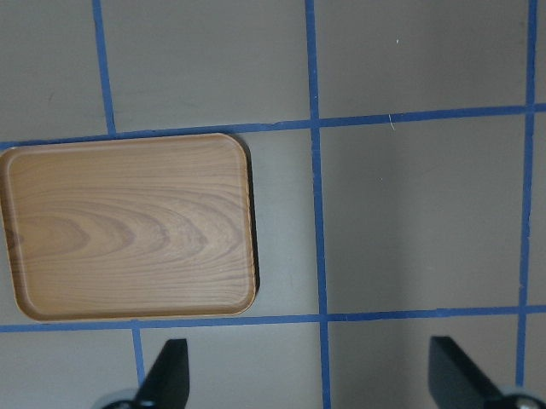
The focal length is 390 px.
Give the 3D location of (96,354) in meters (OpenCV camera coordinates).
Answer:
(-0.238, 0.200, 0.520)

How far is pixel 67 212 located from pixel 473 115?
1.634 feet

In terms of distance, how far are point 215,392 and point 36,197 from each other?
0.338 metres

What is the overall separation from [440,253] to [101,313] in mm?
434

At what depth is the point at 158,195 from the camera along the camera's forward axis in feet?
1.580

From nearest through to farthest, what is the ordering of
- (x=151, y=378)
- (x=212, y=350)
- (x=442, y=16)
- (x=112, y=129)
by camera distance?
(x=151, y=378)
(x=442, y=16)
(x=112, y=129)
(x=212, y=350)

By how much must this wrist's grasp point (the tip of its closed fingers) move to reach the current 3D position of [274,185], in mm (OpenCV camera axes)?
(-15, -81, 313)

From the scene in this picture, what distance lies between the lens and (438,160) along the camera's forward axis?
1.503ft

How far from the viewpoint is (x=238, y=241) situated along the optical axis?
1.590 feet

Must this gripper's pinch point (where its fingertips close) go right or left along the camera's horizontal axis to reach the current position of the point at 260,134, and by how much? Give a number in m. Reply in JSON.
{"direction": "left", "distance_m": 0.031}

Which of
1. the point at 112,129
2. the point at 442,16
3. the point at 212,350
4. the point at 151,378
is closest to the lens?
the point at 151,378

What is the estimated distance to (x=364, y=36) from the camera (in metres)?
0.442

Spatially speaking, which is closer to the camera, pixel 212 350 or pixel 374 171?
pixel 374 171

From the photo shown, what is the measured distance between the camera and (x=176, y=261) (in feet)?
1.618

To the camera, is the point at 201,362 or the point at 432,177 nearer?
the point at 432,177

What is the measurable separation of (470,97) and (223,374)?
453 mm

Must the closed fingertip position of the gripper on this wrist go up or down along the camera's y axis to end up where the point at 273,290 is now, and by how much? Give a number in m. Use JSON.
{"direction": "down", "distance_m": 0.051}

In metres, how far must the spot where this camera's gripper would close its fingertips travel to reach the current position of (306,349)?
0.366

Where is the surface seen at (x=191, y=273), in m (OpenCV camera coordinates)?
(-0.107, 0.088, 0.494)

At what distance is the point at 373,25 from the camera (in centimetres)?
44.0

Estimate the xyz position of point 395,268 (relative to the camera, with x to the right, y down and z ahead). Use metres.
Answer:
(0.144, 0.079, 0.480)

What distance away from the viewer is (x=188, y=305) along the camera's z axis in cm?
50.1

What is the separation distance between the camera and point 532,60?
0.436m

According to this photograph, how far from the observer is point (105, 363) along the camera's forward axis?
1.709 ft

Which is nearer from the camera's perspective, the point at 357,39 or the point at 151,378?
the point at 151,378

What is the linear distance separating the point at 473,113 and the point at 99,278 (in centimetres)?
49.4

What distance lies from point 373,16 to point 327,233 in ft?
0.826
